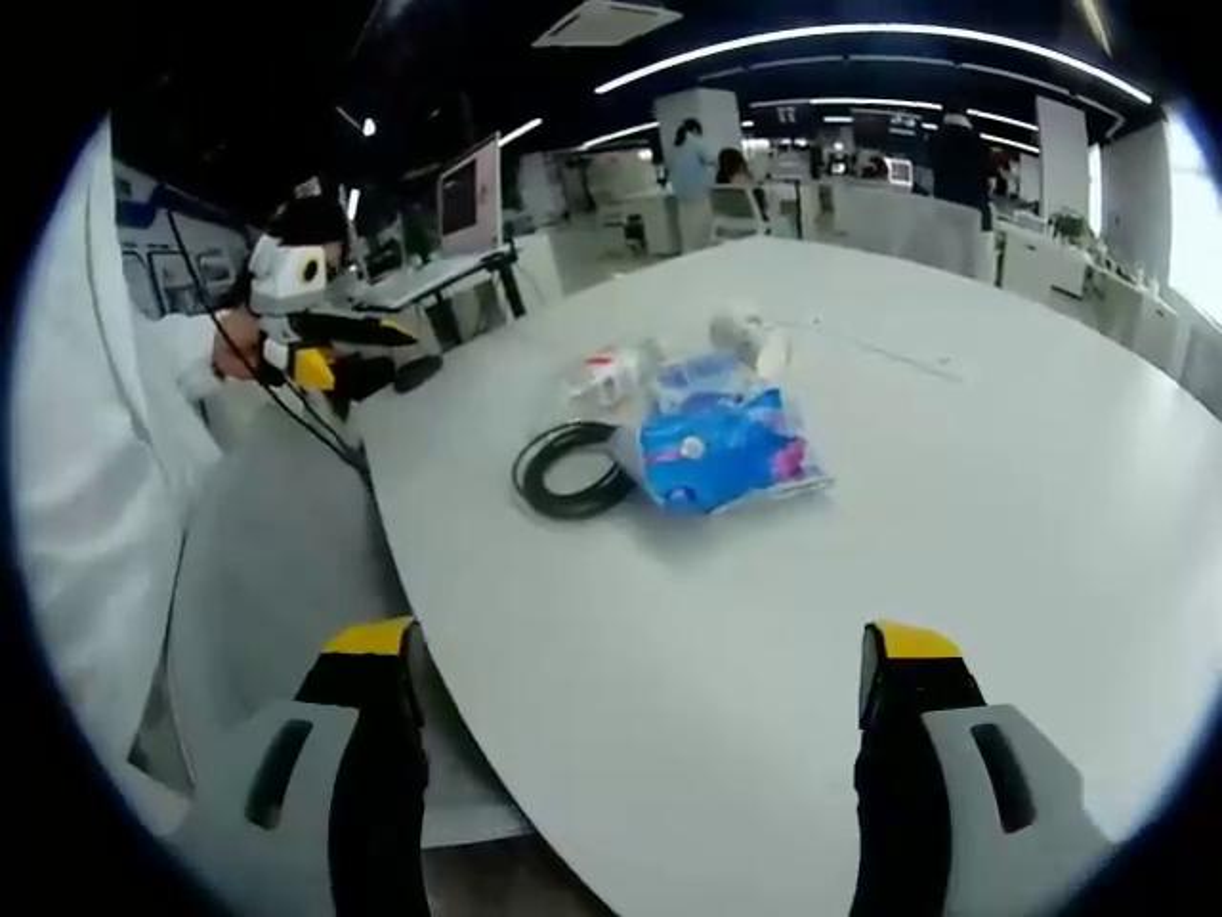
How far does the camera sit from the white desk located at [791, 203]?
296.9 cm
